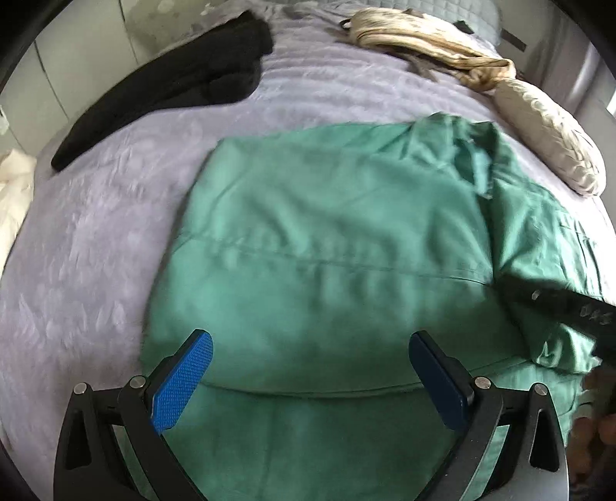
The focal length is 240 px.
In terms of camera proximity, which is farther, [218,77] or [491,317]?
[218,77]

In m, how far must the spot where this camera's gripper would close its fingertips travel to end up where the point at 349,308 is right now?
0.030

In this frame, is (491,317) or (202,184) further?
(202,184)

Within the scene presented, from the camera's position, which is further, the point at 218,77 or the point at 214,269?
the point at 218,77

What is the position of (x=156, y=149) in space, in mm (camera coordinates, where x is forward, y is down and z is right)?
(209, -129, -174)

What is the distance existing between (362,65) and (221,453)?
54.4 centimetres

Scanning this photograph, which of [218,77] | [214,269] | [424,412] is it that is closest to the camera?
[424,412]

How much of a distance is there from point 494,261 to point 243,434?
218mm

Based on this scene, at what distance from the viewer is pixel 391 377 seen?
0.121 meters

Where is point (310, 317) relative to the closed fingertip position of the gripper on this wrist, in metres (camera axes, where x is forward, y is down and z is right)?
(0.013, -0.001, 0.001)

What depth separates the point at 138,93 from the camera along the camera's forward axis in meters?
0.189

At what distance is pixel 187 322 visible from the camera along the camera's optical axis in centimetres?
14.2

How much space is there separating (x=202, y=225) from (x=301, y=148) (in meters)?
0.104

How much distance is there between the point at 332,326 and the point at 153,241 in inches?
6.12

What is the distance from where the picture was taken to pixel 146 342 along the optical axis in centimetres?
13.4

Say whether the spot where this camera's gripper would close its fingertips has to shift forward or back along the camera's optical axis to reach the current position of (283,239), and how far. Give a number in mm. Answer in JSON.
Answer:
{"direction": "forward", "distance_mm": 35}

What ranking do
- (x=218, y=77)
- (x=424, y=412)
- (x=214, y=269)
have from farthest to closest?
(x=218, y=77)
(x=214, y=269)
(x=424, y=412)

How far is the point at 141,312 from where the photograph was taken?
0.477 feet

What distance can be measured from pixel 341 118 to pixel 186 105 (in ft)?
0.642

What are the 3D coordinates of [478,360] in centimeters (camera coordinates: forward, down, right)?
(11.8, 6.6, 11.4)

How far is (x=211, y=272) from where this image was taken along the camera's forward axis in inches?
6.19

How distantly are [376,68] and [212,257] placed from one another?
0.425 meters

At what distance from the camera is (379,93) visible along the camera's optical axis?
0.273 metres

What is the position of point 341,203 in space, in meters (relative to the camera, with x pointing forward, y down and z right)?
(0.175, -0.044, 0.025)

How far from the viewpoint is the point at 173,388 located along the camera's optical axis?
68mm

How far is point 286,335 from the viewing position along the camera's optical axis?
0.457 ft

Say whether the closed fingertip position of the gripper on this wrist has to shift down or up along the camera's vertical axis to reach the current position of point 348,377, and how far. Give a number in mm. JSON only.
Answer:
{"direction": "down", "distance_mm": 31}
